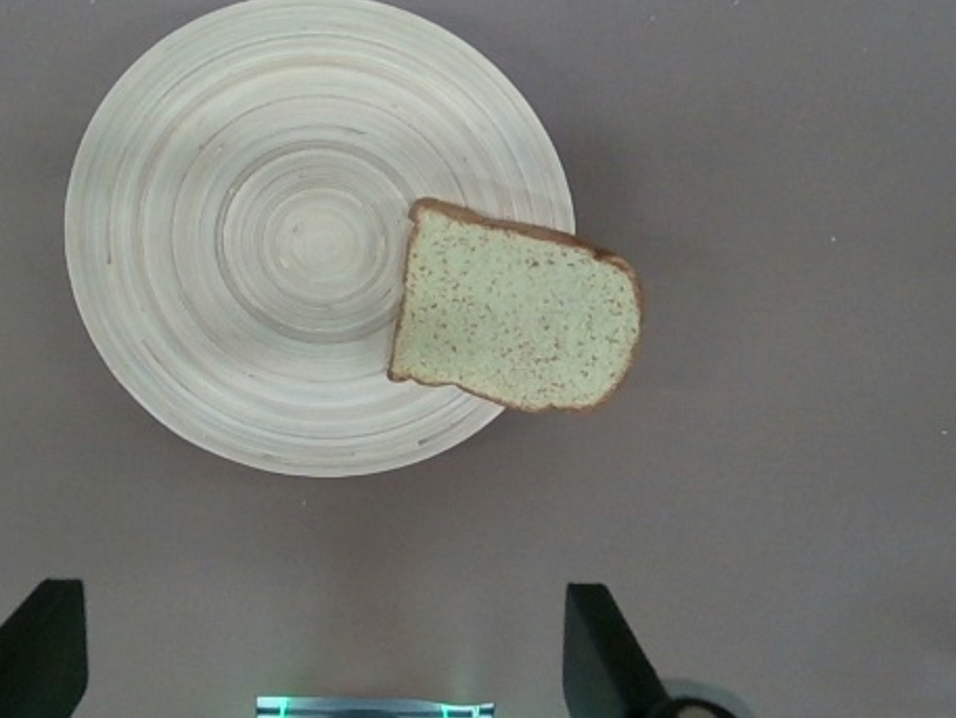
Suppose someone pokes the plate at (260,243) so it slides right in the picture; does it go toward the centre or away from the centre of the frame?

toward the centre

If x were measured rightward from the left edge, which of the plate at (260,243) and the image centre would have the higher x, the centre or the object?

the centre

